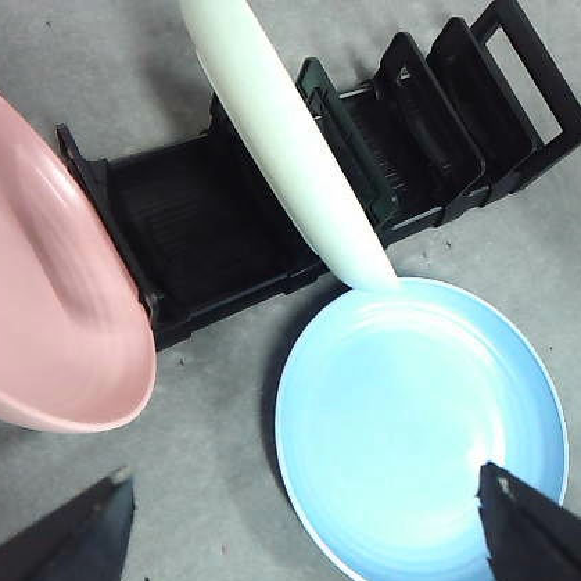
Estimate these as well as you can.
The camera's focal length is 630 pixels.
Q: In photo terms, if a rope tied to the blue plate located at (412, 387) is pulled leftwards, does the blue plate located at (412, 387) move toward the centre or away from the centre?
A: Toward the centre
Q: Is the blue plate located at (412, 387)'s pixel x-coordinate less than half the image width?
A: No
